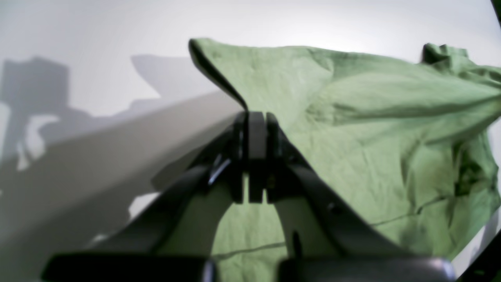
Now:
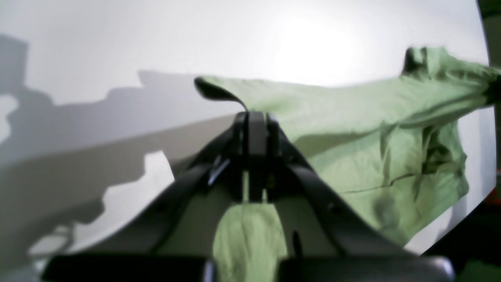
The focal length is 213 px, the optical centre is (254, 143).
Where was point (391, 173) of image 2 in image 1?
[417, 198]
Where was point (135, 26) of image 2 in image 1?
[124, 74]
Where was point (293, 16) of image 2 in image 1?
[291, 40]
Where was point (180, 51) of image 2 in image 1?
[170, 93]
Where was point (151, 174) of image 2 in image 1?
hidden
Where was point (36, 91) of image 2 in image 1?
[27, 151]
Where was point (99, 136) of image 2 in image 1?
[89, 190]
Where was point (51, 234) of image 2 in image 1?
out of view
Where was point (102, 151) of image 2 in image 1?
[92, 206]
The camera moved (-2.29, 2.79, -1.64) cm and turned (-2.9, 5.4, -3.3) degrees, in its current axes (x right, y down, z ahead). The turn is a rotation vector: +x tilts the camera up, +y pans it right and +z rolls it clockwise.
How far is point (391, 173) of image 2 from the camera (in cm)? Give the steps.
In image 1: (417, 198)
Lens distortion: small
Without the rotation = (417, 198) rotated by (2.9, -5.4, 3.3) degrees = (383, 192)
Parallax in y = 192 − 173 = 19 px
Pixels from centre = 192 − 143 = 49 px
Depth = (focal length × move down − pixels from centre × move ahead) / parallax = (213 × 2.79 − 49 × (-1.64)) / 19 = (594.27 − (-80.36)) / 19 = 674.63 / 19 = 35.5 cm
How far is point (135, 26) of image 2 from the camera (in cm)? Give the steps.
In image 1: (124, 74)
Lens distortion: small
Without the rotation = (124, 74) rotated by (2.9, -5.4, 3.3) degrees = (97, 48)
Parallax in x = 97 − 135 = -38 px
Pixels from centre = 97 − 254 = -157 px
Depth = (focal length × move right − pixels from centre × move ahead) / parallax = (213 × (-2.29) − (-157) × (-1.64)) / (-38) = (-487.77 − 257.48) / (-38) = -745.25 / (-38) = 19.6 cm
